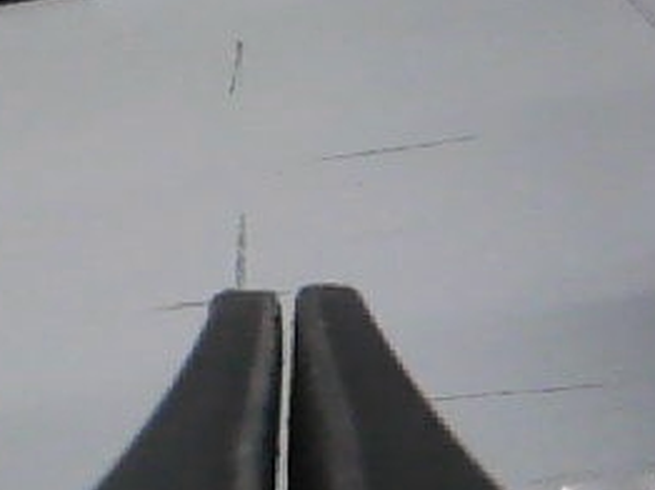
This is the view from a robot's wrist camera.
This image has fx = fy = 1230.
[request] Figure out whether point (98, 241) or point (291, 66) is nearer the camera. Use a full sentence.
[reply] Depth-wise, of point (291, 66) and point (98, 241), the nearer is point (98, 241).
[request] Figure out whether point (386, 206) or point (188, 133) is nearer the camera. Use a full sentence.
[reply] Depth-wise, of point (188, 133) and point (386, 206), the nearer is point (386, 206).
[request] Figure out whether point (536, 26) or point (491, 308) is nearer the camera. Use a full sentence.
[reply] Depth-wise, of point (491, 308) and point (536, 26), the nearer is point (491, 308).
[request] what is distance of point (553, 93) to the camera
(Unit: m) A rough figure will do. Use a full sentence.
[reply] In camera coordinates, point (553, 93) has a depth of 2.3 m.
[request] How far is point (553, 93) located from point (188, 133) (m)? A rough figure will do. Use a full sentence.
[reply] The distance from point (553, 93) to point (188, 133) is 0.7 m.
